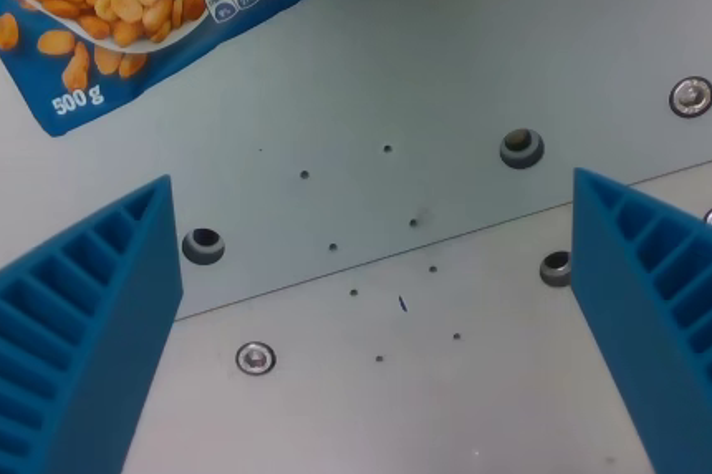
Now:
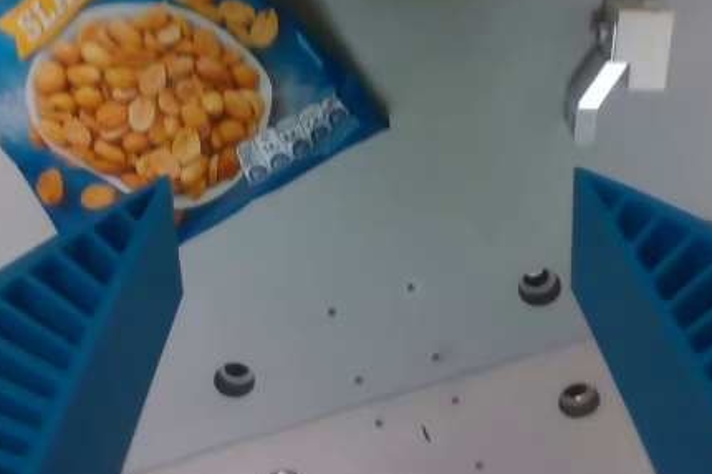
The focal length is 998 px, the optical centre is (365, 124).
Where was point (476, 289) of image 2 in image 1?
[454, 151]
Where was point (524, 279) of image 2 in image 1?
[505, 142]
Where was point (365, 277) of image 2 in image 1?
[339, 138]
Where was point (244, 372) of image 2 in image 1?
[214, 240]
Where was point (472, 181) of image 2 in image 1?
[452, 34]
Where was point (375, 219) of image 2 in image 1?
[349, 75]
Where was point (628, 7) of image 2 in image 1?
out of view
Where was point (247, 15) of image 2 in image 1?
out of view
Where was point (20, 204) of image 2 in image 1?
out of view
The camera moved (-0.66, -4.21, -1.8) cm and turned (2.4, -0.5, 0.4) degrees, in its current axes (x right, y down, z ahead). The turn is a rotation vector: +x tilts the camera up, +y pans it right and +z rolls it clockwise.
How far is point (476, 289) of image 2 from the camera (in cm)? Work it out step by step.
Match in image 1: (454, 151)
Lens distortion: small
Corrected for the turn = (454, 151) rotated by (-2.4, 0.5, -0.4) degrees = (463, 192)
Parallax in y = 192 − 289 = -97 px
Pixels from centre = 192 − 124 = 68 px
Depth = (focal length × move down − pixels from centre × move ahead) ÷ parallax = (998 × (-4.21) − 68 × (-1.8)) ÷ (-97) = (-4201.58 − (-122.4)) ÷ (-97) = -4079.18 ÷ (-97) = 42.1 cm
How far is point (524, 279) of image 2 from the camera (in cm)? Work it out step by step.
Match in image 1: (505, 142)
Lens distortion: small
Corrected for the turn = (505, 142) rotated by (-2.4, 0.5, -0.4) degrees = (514, 183)
Parallax in y = 183 − 279 = -96 px
Pixels from centre = 183 − 124 = 59 px
Depth = (focal length × move down − pixels from centre × move ahead) ÷ parallax = (998 × (-4.21) − 59 × (-1.8)) ÷ (-96) = (-4201.58 − (-106.2)) ÷ (-96) = -4095.38 ÷ (-96) = 42.7 cm
